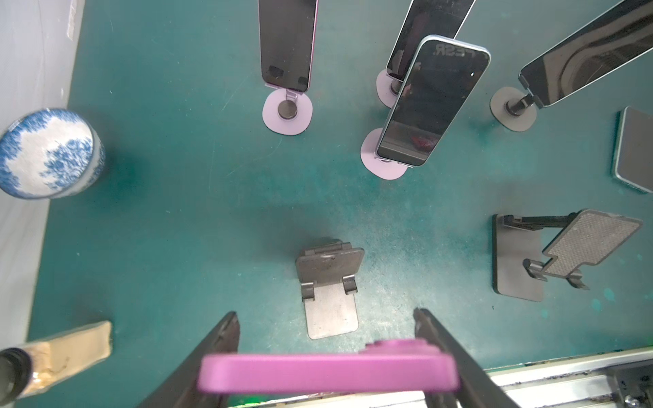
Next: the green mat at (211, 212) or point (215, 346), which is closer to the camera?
Point (215, 346).

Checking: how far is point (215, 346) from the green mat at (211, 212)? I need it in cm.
29.5 cm.

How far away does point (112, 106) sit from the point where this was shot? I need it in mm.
371 mm.

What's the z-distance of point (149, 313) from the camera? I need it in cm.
30.5 cm.

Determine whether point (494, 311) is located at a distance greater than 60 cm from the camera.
No.

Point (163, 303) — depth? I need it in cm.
30.8 cm.

